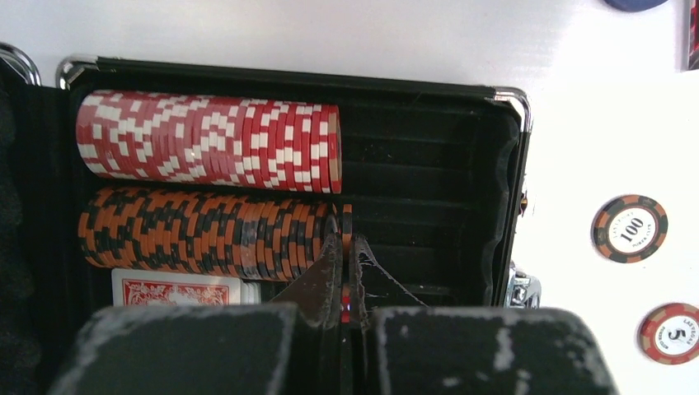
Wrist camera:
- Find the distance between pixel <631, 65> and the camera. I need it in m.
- About 0.182 metres.
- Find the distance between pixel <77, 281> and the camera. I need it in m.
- About 0.163 metres.
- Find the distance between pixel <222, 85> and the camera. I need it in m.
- About 0.152 metres.
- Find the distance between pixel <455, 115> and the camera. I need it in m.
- About 0.165 metres.
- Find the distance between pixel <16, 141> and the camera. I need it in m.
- About 0.146 metres.
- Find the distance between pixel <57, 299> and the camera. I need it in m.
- About 0.162 metres.
